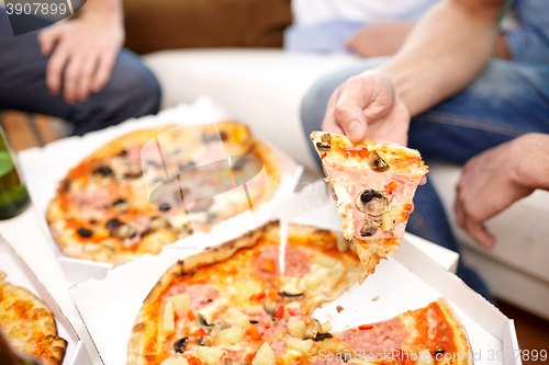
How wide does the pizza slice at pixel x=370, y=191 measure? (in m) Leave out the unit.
0.124
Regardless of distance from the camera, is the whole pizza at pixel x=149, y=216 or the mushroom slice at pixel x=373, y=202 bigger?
whole pizza
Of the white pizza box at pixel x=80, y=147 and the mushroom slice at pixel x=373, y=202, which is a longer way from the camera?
white pizza box
